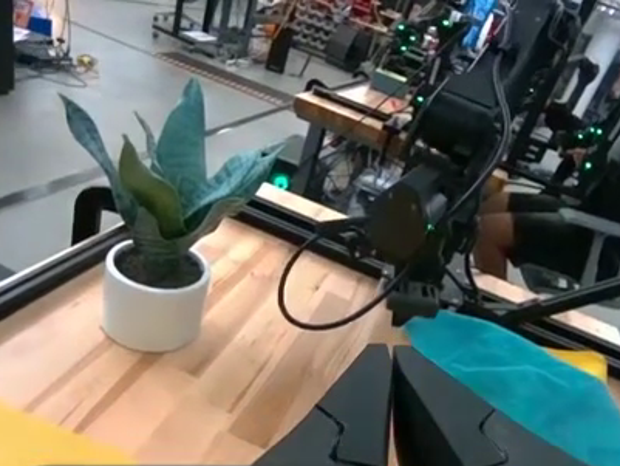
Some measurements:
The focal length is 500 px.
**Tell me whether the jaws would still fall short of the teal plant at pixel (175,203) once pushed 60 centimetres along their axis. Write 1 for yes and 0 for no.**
0

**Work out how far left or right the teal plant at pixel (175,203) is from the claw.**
The left/right gap between the gripper fingers and the teal plant at pixel (175,203) measures 15.9 centimetres to the left.

